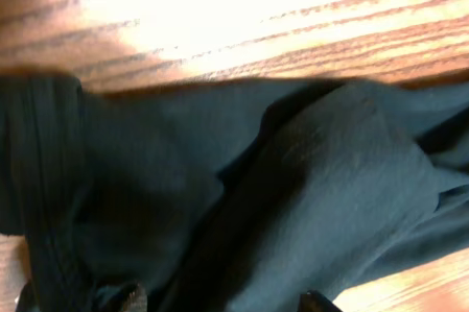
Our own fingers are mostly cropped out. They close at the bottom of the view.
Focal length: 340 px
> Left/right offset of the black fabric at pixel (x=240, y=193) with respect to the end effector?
8 mm to the right
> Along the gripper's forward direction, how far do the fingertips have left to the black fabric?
58 mm
